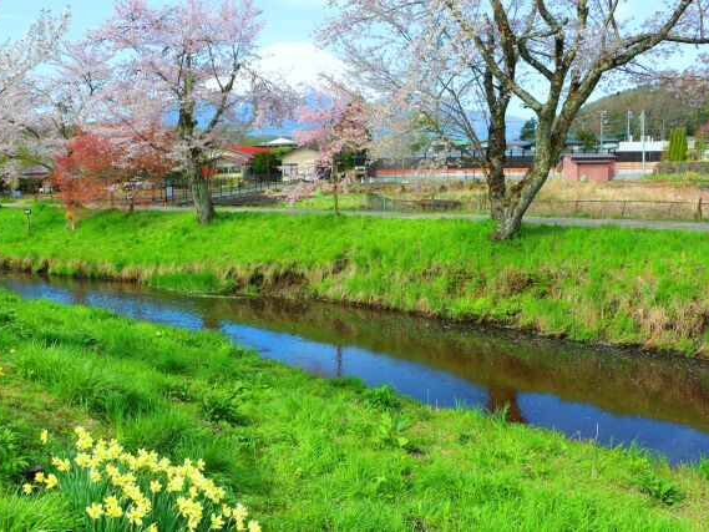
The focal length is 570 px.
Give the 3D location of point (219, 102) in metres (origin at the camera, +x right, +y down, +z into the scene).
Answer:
(-5.55, -6.72, 23.27)

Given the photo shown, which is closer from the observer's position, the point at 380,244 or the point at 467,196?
the point at 380,244

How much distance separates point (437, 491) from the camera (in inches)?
196

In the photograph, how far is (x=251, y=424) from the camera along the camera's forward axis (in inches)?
254

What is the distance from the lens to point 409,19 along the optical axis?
1476 centimetres

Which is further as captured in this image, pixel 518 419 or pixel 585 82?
pixel 585 82

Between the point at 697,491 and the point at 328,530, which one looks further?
the point at 697,491

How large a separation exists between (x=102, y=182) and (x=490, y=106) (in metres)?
19.9

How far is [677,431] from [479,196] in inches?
764

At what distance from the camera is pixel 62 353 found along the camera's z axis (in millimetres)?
6636

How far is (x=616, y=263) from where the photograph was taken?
1446cm

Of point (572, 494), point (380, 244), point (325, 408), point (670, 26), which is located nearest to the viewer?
point (572, 494)

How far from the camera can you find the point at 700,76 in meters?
15.2

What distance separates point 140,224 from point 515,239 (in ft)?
59.4

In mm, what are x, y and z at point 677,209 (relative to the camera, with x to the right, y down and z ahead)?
(11311, -1966, 20191)

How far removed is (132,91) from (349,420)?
65.2 ft

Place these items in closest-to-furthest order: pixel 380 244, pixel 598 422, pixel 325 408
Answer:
pixel 325 408
pixel 598 422
pixel 380 244

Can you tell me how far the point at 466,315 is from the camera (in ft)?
50.4

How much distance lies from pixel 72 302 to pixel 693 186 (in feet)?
111

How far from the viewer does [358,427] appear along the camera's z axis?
21.8 ft

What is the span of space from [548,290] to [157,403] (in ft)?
37.6

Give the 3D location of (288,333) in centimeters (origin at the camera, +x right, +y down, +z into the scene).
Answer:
(-170, 172, 1452)

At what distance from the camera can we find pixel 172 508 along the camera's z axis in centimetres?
329
